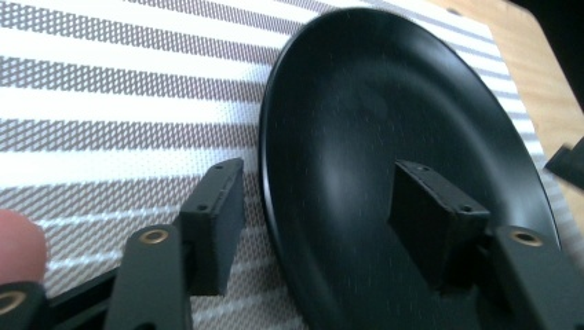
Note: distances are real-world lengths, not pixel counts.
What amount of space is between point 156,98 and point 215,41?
0.04 meters

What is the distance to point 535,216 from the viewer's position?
193 millimetres

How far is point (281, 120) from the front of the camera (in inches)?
5.02

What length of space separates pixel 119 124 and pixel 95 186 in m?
0.02

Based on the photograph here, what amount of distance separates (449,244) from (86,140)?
0.12 metres

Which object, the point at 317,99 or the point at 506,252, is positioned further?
the point at 317,99

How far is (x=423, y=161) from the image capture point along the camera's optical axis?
18.3 cm

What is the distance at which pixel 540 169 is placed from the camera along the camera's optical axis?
28.2 cm

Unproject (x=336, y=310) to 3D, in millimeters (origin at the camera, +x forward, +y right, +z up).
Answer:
(116, 17, -56)

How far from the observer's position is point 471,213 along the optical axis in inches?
2.67

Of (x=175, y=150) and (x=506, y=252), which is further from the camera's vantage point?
(x=175, y=150)

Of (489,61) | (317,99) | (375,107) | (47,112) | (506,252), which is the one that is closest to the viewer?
(506,252)

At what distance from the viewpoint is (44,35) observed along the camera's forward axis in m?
0.11

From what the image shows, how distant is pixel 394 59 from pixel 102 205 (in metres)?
0.18

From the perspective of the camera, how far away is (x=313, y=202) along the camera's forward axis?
131 mm

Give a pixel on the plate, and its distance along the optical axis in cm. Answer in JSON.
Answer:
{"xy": [386, 123], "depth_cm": 17.7}

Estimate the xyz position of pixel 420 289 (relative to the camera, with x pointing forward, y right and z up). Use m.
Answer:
(0.145, 0.063, -0.061)

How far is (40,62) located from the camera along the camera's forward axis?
103 millimetres
